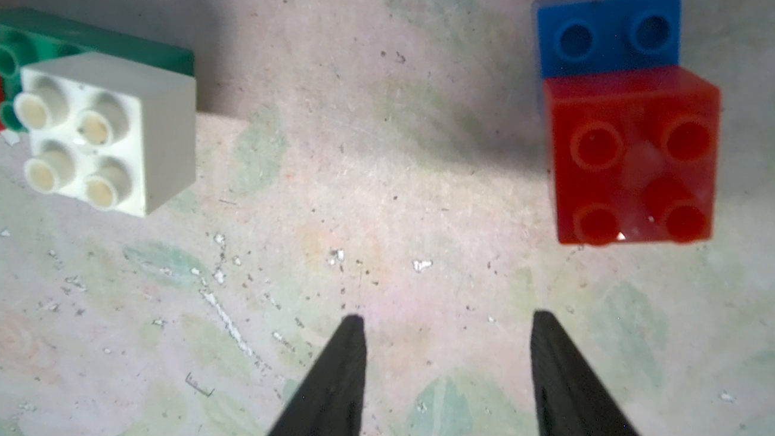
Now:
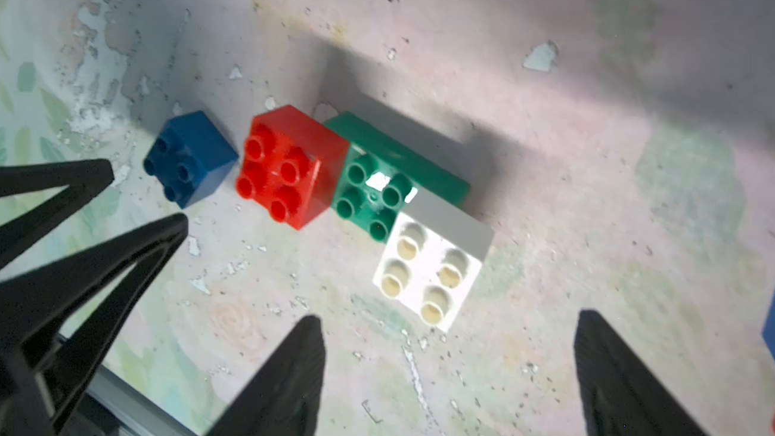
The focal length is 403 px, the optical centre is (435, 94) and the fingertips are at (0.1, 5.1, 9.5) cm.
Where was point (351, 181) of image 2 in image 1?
[3, 73]
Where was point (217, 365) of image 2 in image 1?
[18, 405]
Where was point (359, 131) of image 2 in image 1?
[24, 17]
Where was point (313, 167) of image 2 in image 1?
out of view
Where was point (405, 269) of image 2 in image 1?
[63, 151]
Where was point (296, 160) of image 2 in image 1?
out of view
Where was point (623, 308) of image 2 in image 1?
[400, 141]
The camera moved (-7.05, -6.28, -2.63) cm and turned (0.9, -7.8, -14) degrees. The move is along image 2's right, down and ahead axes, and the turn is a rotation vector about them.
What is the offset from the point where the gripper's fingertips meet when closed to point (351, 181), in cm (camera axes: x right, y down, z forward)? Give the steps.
Match in image 1: (3, 73)
Lens distortion: small
Corrected for the turn = (3, 73) rotated by (-0.9, 7.8, 14) degrees = (121, -4)
Parallax in x = 121 - 351 = -230 px
Pixels from centre = 121 - 435 = -314 px
Depth = (focal length · move right - pixels from centre · move ahead) / parallax = (403 · (-7.05) - (-314) · (-2.63)) / (-230) = (-2841.15 - 825.82) / (-230) = -3666.97 / (-230) = 15.9 cm
Right of the camera ≈ -3.3 cm
Down from the camera ≈ 3.2 cm
Offset = (right, down, depth) - fingertips = (-3.3, 3.2, 15.9) - (0.1, 5.1, 9.5) = (-3.4, -1.9, 6.4) cm
Between the fingers? no
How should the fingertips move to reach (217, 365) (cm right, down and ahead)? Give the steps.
Match in image 1: (18, 405)
Lens distortion: small
Corrected for the turn = (18, 405) rotated by (-0.9, 7.8, 14) degrees = (62, 283)
Parallax in x = 62 - 217 = -155 px
Pixels from centre = 62 - 435 = -373 px
Depth = (focal length · move right - pixels from centre · move ahead) / parallax = (403 · (-7.05) - (-373) · (-2.63)) / (-155) = (-2841.15 - 980.99) / (-155) = -3822.14 / (-155) = 24.7 cm
Right of the camera ≈ -13.5 cm
Down from the camera ≈ 15.6 cm
Offset = (right, down, depth) - fingertips = (-13.5, 15.6, 24.7) - (0.1, 5.1, 9.5) = (-13.6, 10.5, 15.2) cm
Between the fingers? no
